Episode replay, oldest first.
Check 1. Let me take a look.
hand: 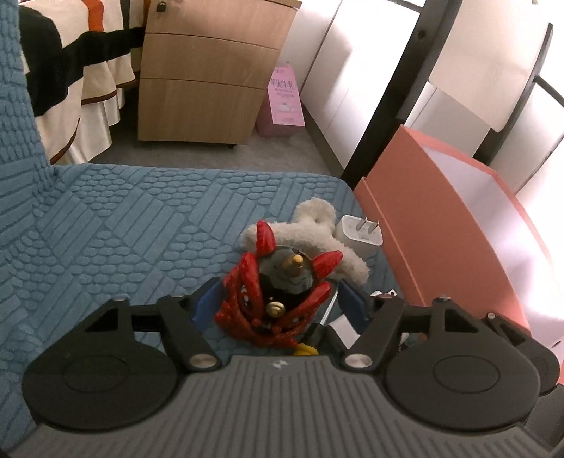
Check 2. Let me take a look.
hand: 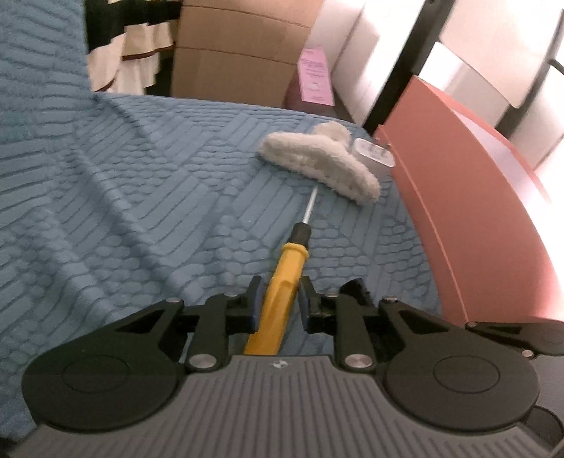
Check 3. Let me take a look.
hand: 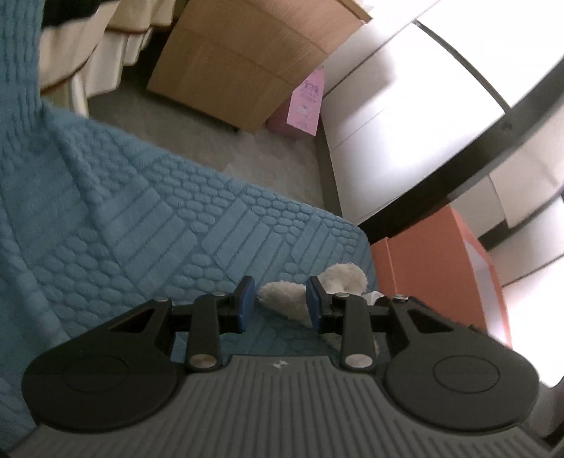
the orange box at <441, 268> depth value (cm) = 24.0
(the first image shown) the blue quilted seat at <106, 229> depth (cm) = 20.8
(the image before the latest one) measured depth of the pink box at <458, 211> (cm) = 20.9
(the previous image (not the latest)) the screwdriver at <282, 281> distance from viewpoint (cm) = 15.0
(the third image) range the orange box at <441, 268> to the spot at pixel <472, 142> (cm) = 15.2
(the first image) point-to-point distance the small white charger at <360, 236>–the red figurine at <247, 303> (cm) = 13.5
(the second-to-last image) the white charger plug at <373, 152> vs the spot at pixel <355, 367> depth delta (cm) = 19.0
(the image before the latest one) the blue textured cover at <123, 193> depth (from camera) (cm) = 19.6
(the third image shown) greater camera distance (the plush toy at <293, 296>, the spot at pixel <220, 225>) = spot at pixel <220, 225>
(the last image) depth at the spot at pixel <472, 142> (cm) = 24.0
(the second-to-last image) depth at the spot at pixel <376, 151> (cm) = 25.1
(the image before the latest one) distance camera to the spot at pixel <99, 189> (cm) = 18.7
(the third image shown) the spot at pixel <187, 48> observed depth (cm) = 60.0
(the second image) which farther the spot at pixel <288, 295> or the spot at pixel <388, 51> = spot at pixel <388, 51>
